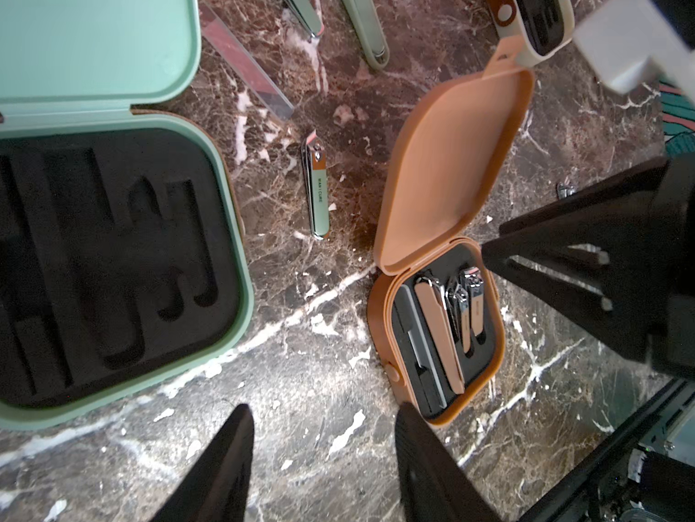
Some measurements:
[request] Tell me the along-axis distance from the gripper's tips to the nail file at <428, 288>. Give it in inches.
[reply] 4.5 inches
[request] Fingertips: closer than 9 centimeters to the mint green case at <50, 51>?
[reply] No
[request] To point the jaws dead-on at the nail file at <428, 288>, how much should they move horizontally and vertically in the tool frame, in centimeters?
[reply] Right by 7.3 centimeters, then down by 3.2 centimeters
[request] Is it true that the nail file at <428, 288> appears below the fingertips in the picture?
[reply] No
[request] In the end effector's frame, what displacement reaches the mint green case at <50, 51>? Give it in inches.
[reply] Left by 3.9 inches, then up by 3.8 inches, then forward by 2.7 inches
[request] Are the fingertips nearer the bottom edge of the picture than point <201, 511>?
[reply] No
